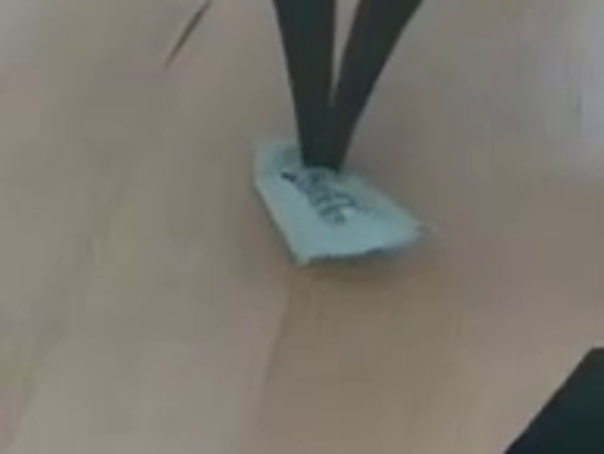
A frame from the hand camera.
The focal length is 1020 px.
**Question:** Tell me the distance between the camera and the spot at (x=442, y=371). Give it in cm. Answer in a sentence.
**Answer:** The z-distance from the camera to the spot at (x=442, y=371) is 24.0 centimetres.

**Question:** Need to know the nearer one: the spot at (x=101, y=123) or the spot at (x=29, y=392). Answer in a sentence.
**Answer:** Comparing the spot at (x=101, y=123) with the spot at (x=29, y=392), the nearer to the camera is the spot at (x=29, y=392).

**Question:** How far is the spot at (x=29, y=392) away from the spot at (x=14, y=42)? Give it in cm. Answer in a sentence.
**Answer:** In the real scene, the spot at (x=29, y=392) and the spot at (x=14, y=42) are separated by 12.3 centimetres, point to point.

